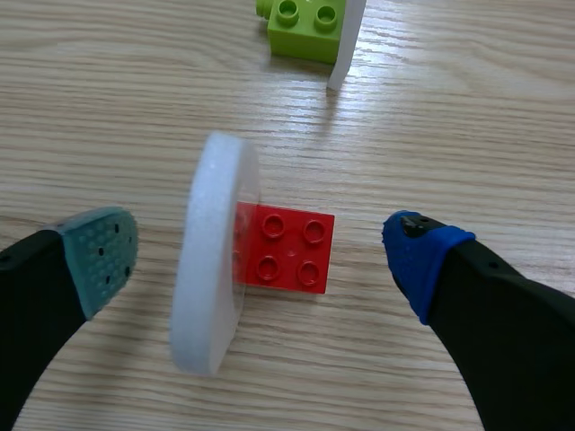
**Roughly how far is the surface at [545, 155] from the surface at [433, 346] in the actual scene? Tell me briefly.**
Measured point to point, the surface at [545, 155] and the surface at [433, 346] are 4.2in apart.

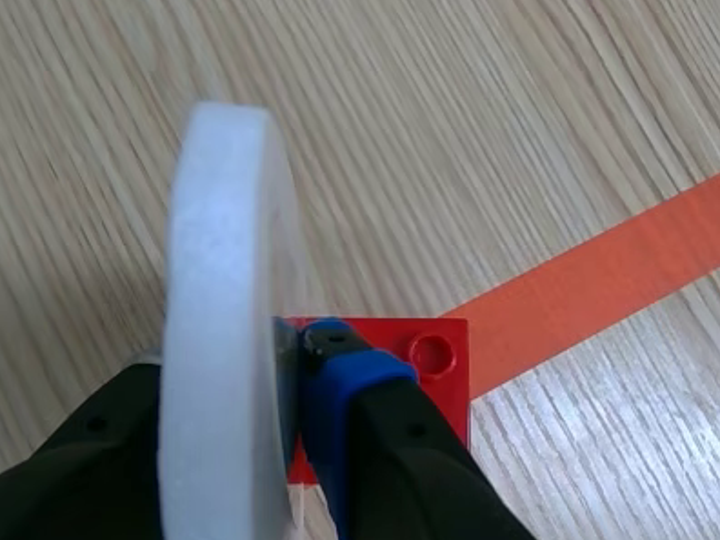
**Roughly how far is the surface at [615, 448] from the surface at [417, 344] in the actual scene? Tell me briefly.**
Measured point to point, the surface at [615, 448] and the surface at [417, 344] are 2.4in apart.

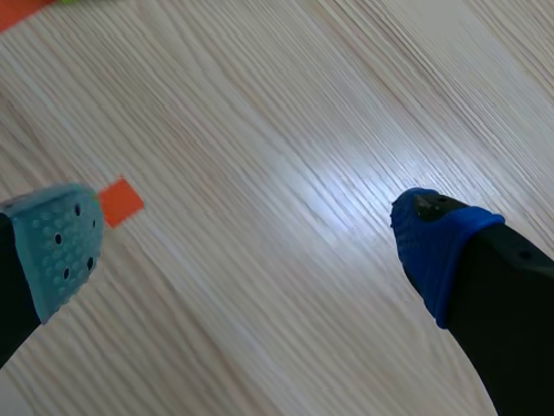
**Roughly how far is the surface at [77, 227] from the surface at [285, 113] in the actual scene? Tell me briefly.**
Measured point to point, the surface at [77, 227] and the surface at [285, 113] are 6.1in apart.

